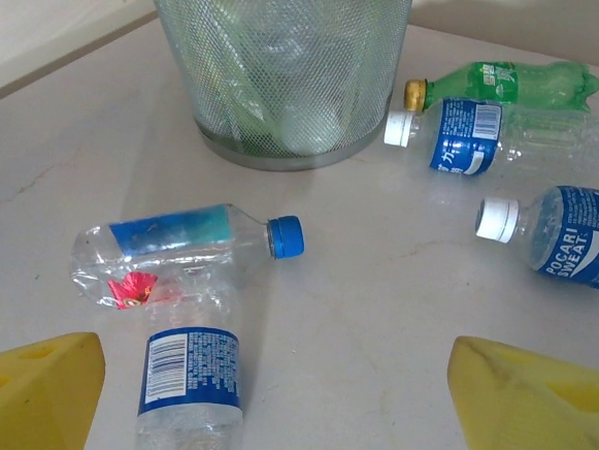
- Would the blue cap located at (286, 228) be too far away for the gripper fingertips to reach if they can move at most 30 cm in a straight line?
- No.
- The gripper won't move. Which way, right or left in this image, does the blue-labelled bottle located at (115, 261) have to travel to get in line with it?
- Right.
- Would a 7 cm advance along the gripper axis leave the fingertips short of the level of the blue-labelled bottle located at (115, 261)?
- Yes.
